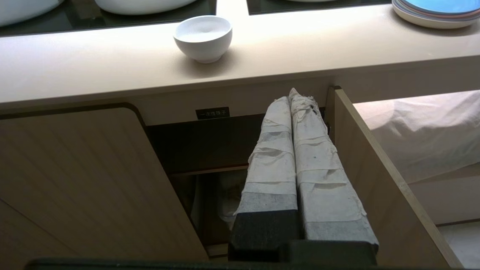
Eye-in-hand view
What's the camera depth reading for the small plain white bowl at pixel 204,33?
[A] 0.57 metres
[B] 1.22 metres
[C] 0.84 metres
=> [A] 0.57 metres
Let's figure out how wide the small plain white bowl at pixel 204,33 is.
[A] 0.01 metres
[B] 0.02 metres
[C] 0.05 metres
[D] 0.10 metres
=> [D] 0.10 metres
